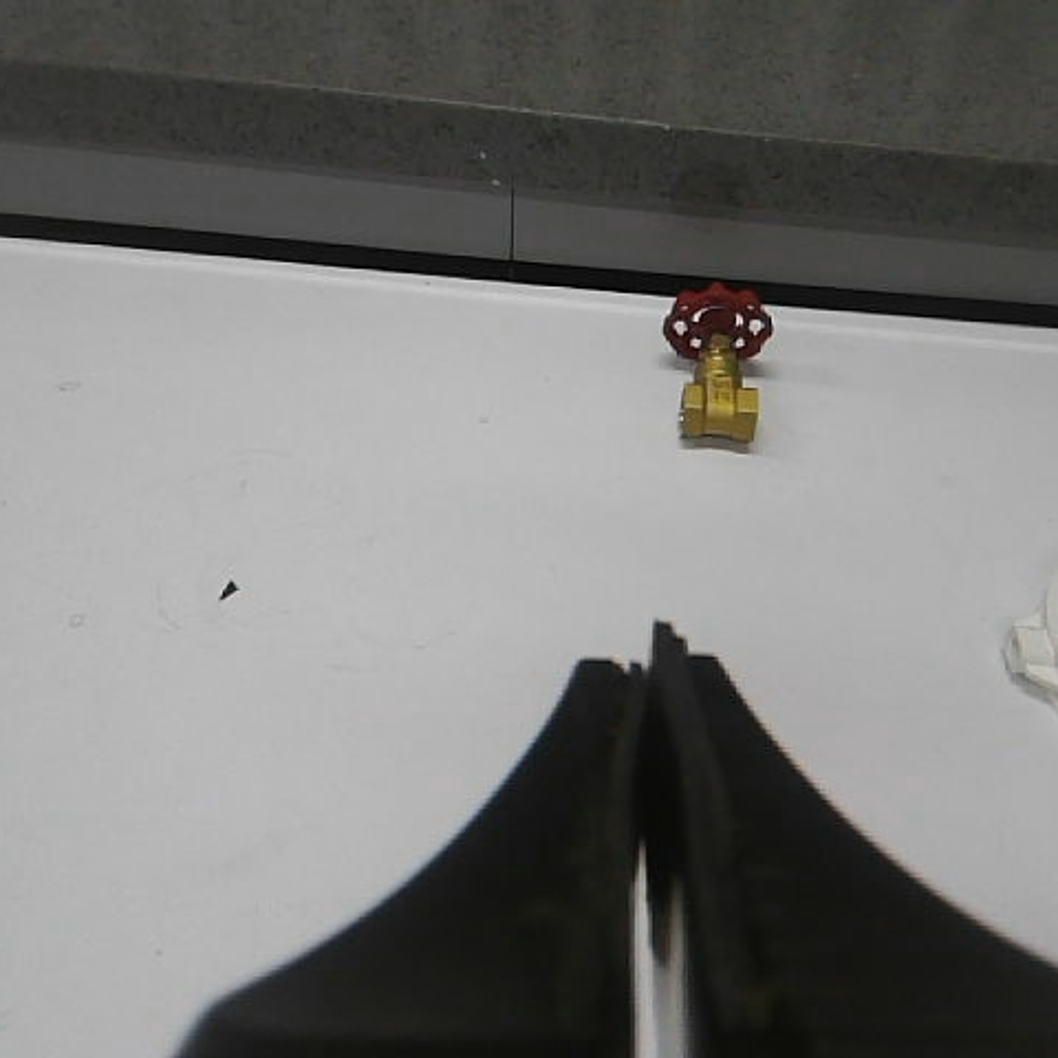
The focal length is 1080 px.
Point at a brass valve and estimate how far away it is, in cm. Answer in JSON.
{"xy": [717, 325], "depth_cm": 51.4}
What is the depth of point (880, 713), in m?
0.391
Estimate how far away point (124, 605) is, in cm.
39.8
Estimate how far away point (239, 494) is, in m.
0.445
